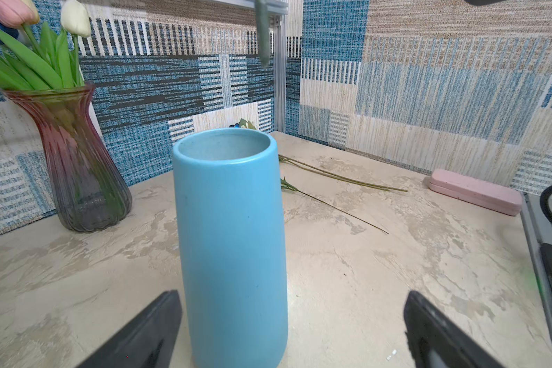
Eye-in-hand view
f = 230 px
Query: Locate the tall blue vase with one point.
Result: column 229, row 239
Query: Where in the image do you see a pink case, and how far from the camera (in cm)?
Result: column 475, row 192, 50 centimetres
